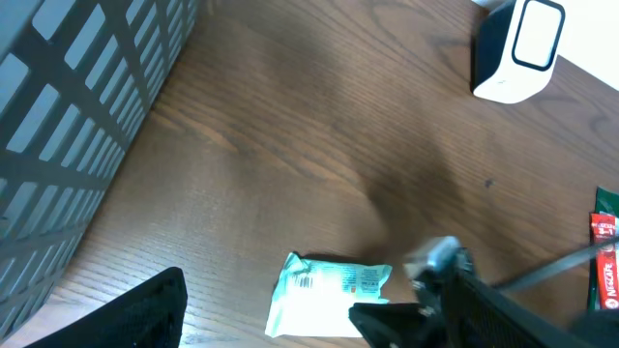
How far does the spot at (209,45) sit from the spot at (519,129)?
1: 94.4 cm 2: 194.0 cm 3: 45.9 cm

3

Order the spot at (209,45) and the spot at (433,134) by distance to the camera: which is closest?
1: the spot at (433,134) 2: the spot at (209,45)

2

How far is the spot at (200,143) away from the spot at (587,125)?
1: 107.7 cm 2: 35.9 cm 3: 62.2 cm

3

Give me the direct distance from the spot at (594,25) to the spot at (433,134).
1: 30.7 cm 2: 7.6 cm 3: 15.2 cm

1

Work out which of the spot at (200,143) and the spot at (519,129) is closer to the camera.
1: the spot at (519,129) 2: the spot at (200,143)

2

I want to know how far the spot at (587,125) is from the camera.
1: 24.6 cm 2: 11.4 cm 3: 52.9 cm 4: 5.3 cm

3

